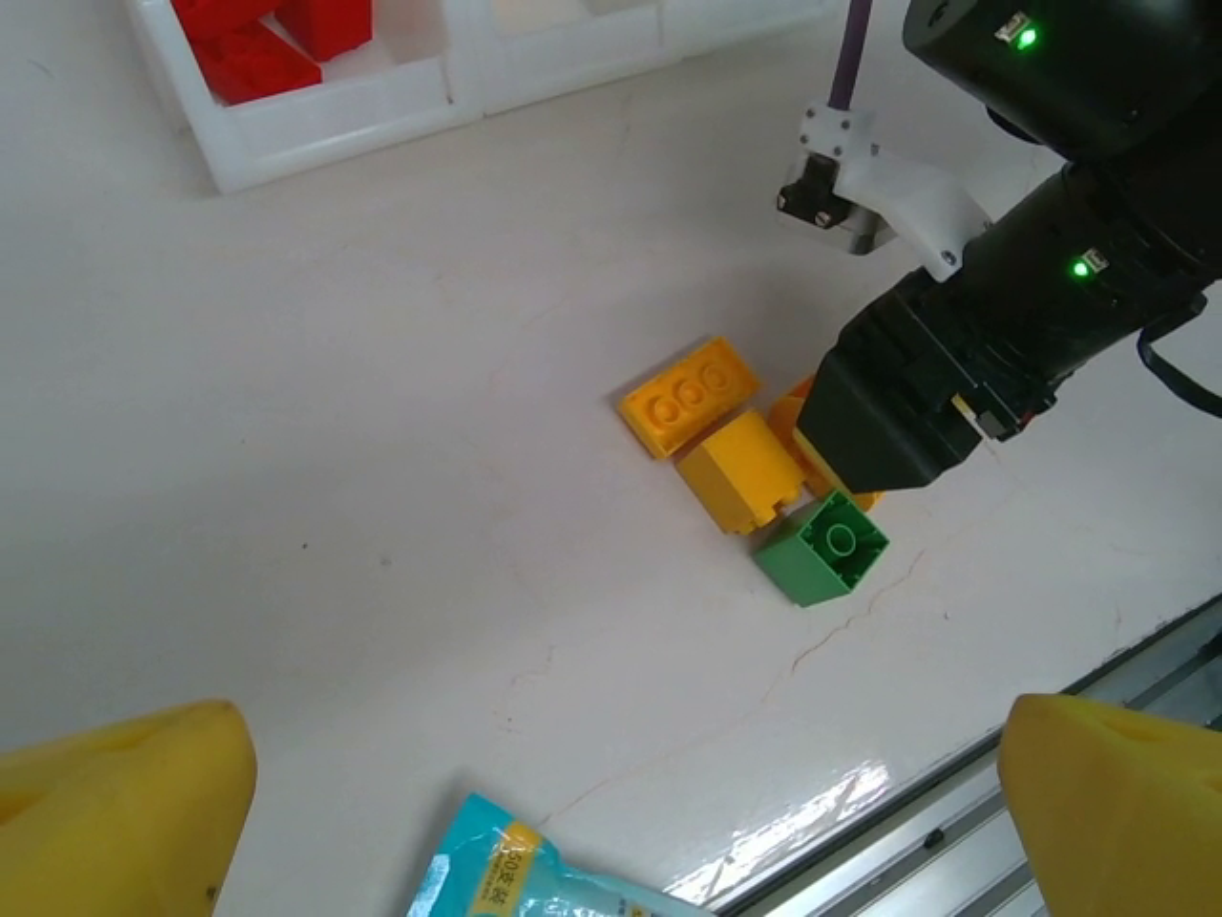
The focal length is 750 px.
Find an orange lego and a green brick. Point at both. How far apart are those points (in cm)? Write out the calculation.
Orange lego: at (684, 400), depth ≈ 33.2 cm
Green brick: at (821, 553), depth ≈ 30.3 cm
Gap across the image ≈ 8.3 cm
Depth gap = 33.2 − 30.3 = 2.9 cm
Total distance = √(gap across the image² + depth gap²) = √(8.3² + 2.9²) = 8.8 cm
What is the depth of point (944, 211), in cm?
25.7
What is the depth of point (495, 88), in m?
0.336
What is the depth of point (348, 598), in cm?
27.8
